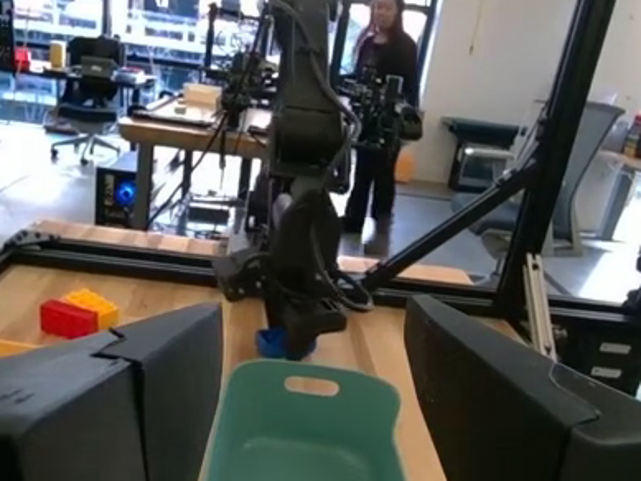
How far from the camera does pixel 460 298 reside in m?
0.836

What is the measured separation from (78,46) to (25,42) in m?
0.487

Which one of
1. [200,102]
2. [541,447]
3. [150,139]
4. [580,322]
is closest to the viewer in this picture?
[541,447]

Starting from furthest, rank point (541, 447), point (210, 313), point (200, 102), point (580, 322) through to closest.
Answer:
1. point (200, 102)
2. point (580, 322)
3. point (210, 313)
4. point (541, 447)

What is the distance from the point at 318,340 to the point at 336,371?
20.5cm

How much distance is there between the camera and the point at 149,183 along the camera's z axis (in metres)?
2.000

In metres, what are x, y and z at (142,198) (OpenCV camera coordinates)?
(-0.695, -0.163, 2.014)

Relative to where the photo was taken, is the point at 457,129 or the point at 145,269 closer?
the point at 145,269

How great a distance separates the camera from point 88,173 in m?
3.764

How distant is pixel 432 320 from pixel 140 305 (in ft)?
2.077

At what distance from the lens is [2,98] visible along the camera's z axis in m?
3.832

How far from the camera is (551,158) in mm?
754

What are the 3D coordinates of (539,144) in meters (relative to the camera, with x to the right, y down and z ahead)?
(0.294, -0.131, 0.753)

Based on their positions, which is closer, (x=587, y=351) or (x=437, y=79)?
(x=587, y=351)

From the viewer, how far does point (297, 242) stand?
19.46 inches

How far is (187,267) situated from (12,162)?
3.713 m

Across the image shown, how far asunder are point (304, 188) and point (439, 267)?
0.530 m

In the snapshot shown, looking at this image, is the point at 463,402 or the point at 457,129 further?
the point at 457,129

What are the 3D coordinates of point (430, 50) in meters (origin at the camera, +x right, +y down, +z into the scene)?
(0.912, -1.598, 4.549)

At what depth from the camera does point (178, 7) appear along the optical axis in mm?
4113

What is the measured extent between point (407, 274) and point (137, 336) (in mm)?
845

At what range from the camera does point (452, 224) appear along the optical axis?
766mm

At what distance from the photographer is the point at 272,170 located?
0.519m
